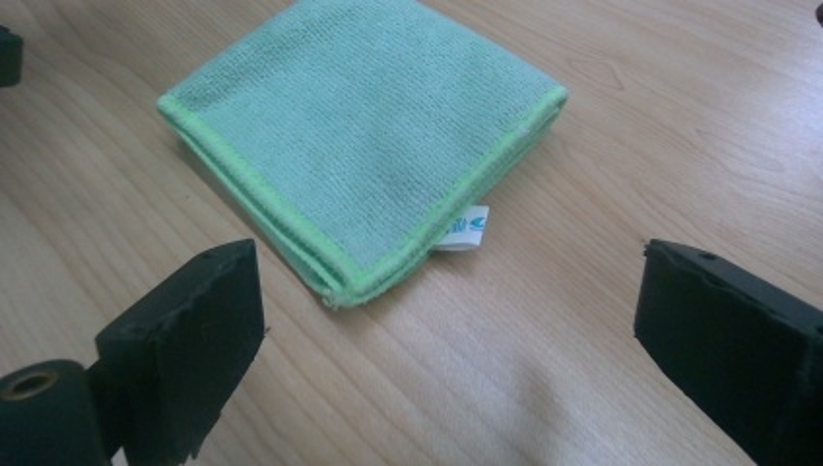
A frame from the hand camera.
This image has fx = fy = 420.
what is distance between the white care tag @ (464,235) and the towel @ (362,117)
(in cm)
6.3 cm

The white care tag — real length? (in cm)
1.9 cm

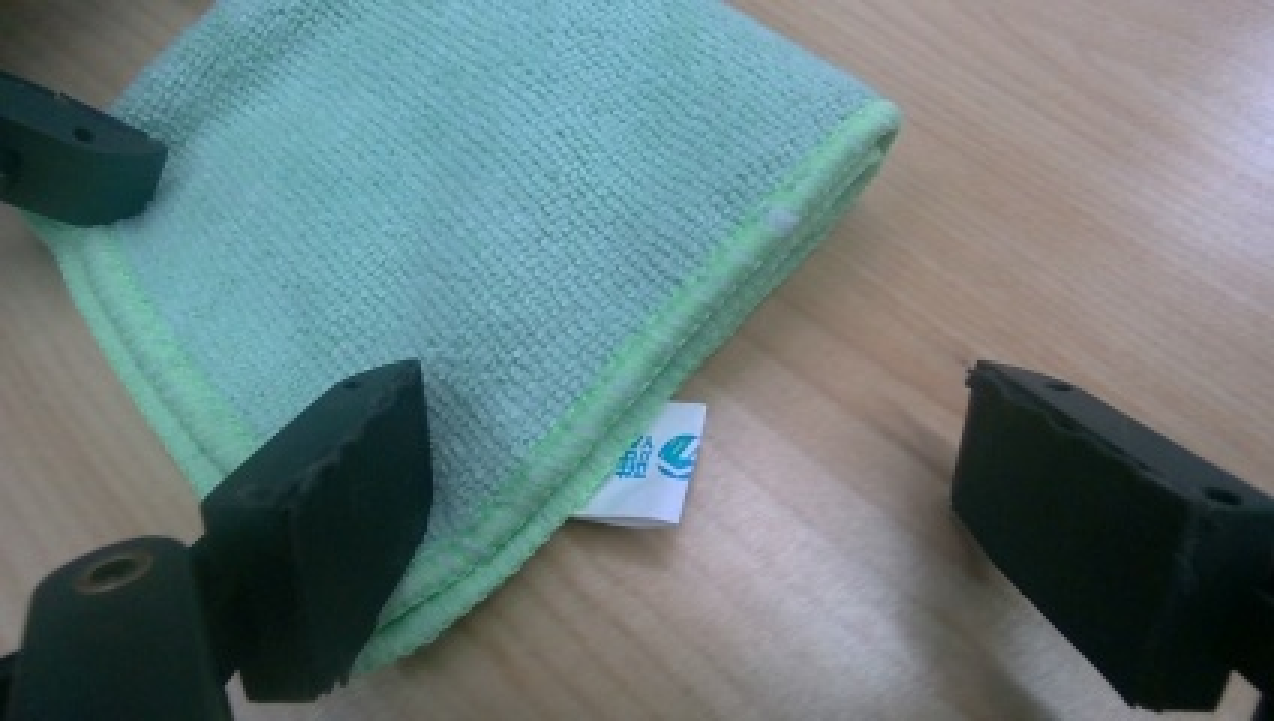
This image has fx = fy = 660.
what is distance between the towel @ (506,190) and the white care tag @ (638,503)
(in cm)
5.1 cm

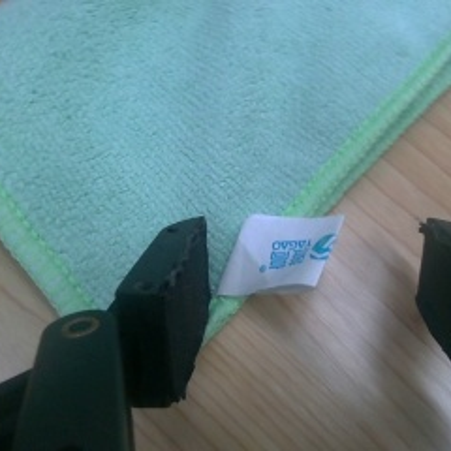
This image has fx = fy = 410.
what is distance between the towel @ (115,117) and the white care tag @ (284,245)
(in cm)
6.4 cm

